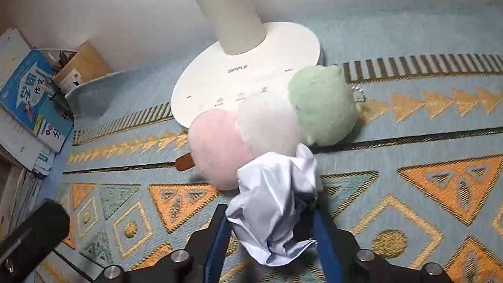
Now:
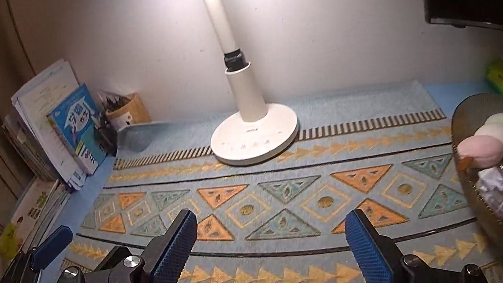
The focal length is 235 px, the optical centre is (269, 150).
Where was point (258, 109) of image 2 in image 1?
[249, 32]
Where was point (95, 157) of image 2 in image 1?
[60, 130]
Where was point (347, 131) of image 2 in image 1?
[415, 73]
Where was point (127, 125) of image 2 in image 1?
[76, 86]
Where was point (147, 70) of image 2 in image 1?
[92, 8]
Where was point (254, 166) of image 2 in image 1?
hidden
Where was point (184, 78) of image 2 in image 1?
[139, 4]
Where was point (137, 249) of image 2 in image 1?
[85, 279]
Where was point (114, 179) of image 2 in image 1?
[72, 159]
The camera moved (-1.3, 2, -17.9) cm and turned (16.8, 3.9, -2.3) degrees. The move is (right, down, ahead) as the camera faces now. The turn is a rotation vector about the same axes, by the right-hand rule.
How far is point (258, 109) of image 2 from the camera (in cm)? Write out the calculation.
In image 1: (249, 32)
Lens distortion: too large to triangulate
Estimated depth ≈ 40.7 cm
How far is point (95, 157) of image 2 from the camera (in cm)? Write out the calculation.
In image 1: (60, 130)
Lens distortion: too large to triangulate
Estimated depth ≈ 51.0 cm
